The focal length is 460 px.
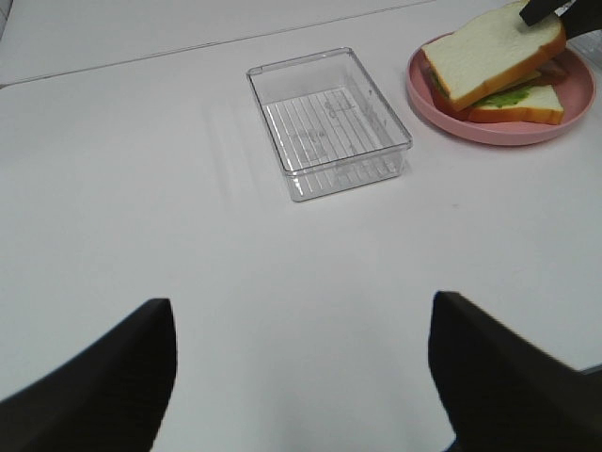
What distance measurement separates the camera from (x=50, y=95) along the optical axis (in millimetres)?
629

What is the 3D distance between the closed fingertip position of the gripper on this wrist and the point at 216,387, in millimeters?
268

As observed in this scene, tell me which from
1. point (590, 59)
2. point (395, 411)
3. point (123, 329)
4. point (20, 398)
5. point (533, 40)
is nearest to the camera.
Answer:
point (20, 398)

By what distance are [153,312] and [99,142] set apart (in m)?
0.508

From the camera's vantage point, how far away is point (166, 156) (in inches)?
21.10

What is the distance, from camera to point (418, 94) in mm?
543

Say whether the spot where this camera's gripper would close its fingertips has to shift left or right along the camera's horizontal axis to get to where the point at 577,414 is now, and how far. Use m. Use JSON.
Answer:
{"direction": "right", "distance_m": 0.039}

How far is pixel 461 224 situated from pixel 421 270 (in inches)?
2.69

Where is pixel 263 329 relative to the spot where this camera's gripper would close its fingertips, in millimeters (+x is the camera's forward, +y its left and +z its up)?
(267, 30, -71)

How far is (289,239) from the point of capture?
447 millimetres

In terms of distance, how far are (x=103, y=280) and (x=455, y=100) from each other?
402 millimetres

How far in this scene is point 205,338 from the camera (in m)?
0.385

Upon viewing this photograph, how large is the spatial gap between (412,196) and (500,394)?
15.72 inches

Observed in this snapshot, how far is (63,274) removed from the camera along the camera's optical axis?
436 mm

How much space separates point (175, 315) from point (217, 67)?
381 mm

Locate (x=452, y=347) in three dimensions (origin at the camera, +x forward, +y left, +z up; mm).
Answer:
(105, -35, -32)

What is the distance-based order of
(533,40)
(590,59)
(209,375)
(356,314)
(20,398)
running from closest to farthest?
(20,398), (209,375), (356,314), (533,40), (590,59)

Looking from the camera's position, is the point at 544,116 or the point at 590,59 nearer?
the point at 544,116

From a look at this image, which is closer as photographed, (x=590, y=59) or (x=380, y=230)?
(x=380, y=230)

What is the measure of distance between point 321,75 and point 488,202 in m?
0.257

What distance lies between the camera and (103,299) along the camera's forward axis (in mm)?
416

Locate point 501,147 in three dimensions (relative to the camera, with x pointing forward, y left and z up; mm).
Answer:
(511, -221, 63)

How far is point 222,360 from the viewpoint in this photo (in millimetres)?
372

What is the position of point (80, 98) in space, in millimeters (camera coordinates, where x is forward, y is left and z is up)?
(622, 291, 142)

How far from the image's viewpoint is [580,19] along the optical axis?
1.539 feet

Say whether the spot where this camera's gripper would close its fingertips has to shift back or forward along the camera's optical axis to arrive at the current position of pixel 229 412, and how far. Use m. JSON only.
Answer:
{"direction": "forward", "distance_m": 0.225}

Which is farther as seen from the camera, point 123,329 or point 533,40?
point 533,40
